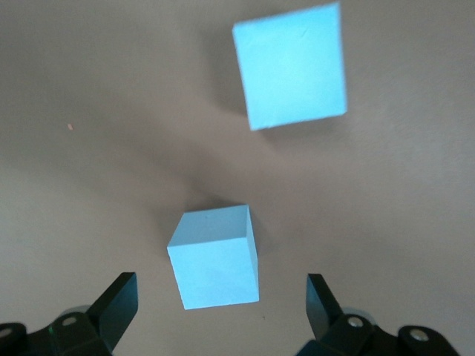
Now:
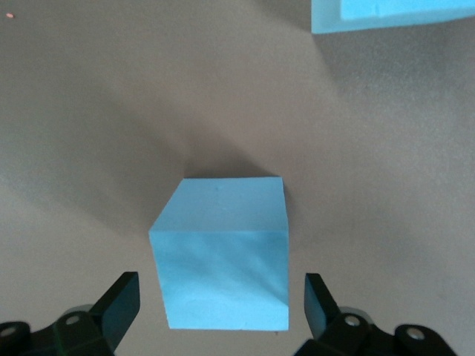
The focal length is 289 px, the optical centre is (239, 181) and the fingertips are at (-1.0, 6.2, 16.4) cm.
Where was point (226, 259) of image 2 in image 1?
[214, 258]
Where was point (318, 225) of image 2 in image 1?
[277, 233]
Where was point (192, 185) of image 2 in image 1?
[190, 216]
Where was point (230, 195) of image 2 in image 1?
[214, 220]
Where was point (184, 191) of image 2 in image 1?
[185, 220]
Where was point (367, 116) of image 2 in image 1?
[296, 162]
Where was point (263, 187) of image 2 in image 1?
[235, 212]
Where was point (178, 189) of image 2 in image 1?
[181, 219]
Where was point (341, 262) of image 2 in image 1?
[298, 256]
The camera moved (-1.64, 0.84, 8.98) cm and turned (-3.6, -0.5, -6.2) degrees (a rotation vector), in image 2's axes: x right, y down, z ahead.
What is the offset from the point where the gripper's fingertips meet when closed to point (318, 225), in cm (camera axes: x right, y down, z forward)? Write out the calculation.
Match in image 1: (277, 233)
Lens distortion: small
Without the rotation = (277, 233) rotated by (3.6, 0.5, 6.2) degrees = (274, 218)
Disparity in x = 274 − 318 = -44 px
Pixels from centre = 274 − 239 = 35 px
Depth = (focal length × move right − pixels from centre × move ahead) ÷ disparity = (289 × (-1.64) − 35 × 8.98) ÷ (-44) = (-473.96 − 314.3) ÷ (-44) = -788.26 ÷ (-44) = 17.9 cm
Right of the camera = (x − centre x) × depth ÷ focal length = (318 − 239) × 17.9 ÷ 289 = 4.9 cm
Down from the camera = (y − centre y) × depth ÷ focal length = (225 − 181) × 17.9 ÷ 289 = 2.7 cm
Offset = (right, down, depth) − fingertips = (4.9, 2.7, 17.9) − (-1.0, 6.2, 16.4) = (5.9, -3.5, 1.5) cm
Would the fingertips close on that exact spot? no
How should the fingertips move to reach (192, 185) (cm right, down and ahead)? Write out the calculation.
Match in image 1: (190, 216)
Lens distortion: small
Without the rotation = (190, 216) rotated by (3.6, 0.5, 6.2) degrees = (190, 192)
Disparity in y = 192 − 185 = 7 px, too small to triangulate
Depth by eye ≈ 16.6 cm
Right of the camera = (x − centre x) × depth ÷ focal length = (192 − 239) × 16.6 ÷ 289 = -2.7 cm
Down from the camera = (y − centre y) × depth ÷ focal length = (185 − 181) × 16.6 ÷ 289 = 0.2 cm
Offset = (right, down, depth) − fingertips = (-2.7, 0.2, 16.6) − (-1.0, 6.2, 16.4) = (-1.7, -6.0, 0.2) cm
Would the fingertips close on that exact spot? no
